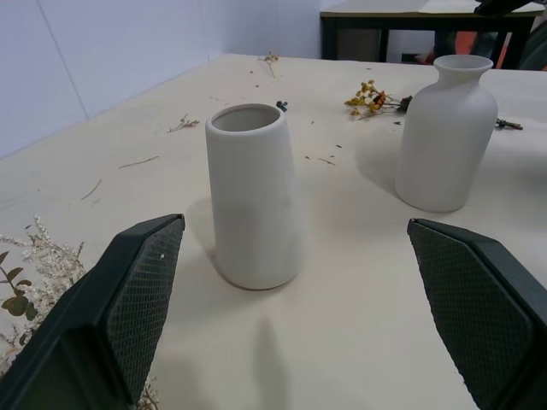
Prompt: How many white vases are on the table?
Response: There are two white vases on the table.

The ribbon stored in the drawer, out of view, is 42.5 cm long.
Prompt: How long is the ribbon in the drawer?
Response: The ribbon in the drawer is 42.5 cm long.

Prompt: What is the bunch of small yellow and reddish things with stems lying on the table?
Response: A small bunch of dried flowers

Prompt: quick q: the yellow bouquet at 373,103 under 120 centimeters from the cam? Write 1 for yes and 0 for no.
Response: 1

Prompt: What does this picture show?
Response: Two dark gripper fingers reach over a pale table holding white vases, dried flowers and scattered plant bits.

